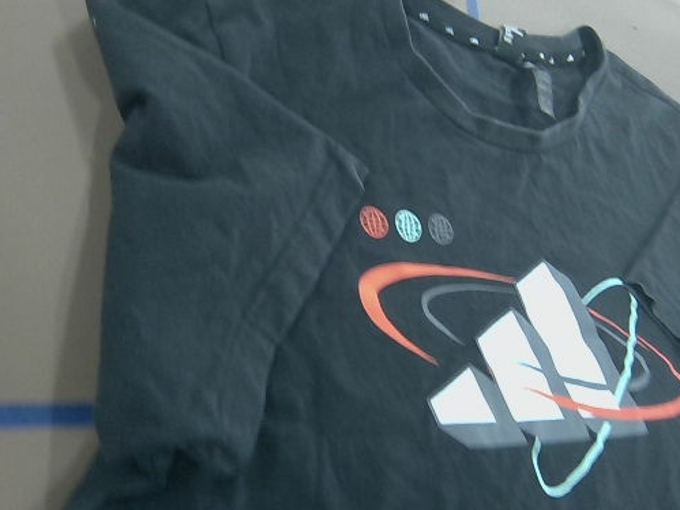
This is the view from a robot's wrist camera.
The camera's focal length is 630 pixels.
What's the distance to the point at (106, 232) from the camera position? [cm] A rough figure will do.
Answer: 29
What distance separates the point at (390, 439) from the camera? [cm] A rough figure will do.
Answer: 32
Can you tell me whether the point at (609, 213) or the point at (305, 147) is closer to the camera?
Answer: point at (305, 147)
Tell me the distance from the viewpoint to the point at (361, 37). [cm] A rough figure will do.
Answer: 40
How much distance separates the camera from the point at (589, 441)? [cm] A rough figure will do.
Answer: 39
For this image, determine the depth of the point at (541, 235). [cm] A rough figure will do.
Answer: 43
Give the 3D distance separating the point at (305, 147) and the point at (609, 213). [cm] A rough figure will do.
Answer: 26
